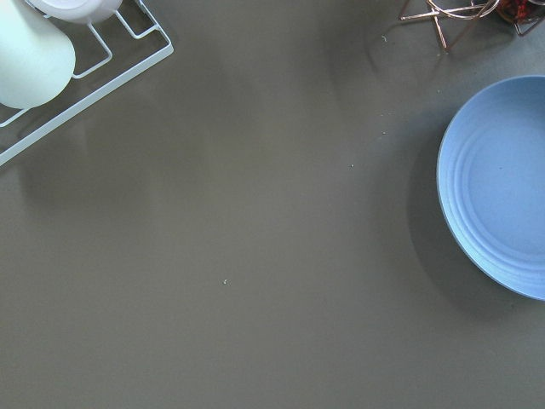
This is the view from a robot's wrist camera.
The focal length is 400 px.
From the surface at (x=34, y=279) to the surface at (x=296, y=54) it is 34 centimeters.
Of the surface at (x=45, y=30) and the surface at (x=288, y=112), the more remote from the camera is the surface at (x=288, y=112).
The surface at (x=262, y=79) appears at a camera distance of 42 centimeters.
